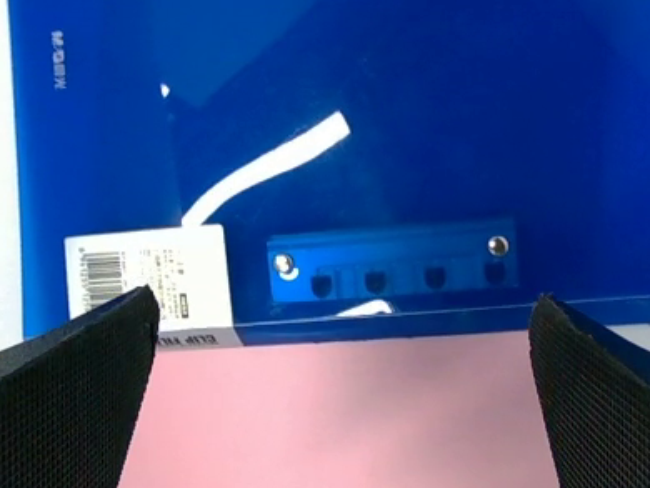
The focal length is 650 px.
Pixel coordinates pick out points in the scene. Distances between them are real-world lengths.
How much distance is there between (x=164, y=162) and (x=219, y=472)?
13.8 centimetres

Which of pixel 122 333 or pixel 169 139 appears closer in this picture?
pixel 122 333

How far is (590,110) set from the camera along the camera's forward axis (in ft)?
0.818

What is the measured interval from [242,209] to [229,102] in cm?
4.5

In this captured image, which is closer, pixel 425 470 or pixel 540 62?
pixel 540 62

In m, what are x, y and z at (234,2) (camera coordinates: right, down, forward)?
(-0.038, -0.101, 0.271)

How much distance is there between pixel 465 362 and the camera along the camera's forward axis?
0.271 m

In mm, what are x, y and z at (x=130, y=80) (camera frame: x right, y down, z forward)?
(-82, -70, 280)

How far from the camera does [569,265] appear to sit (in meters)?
0.254

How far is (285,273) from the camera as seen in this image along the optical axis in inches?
10.67

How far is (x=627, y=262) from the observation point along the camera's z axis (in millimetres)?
251

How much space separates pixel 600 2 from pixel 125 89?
0.198 metres

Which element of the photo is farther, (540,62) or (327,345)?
(327,345)

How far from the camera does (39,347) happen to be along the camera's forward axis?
0.360ft

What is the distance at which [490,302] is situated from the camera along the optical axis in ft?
0.851

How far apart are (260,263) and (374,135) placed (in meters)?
0.070

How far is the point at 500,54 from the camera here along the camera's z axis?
254 millimetres

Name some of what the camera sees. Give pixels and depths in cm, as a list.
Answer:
- pink sheet [335, 440]: 28.4 cm
- folder [400, 55]: 26.0 cm
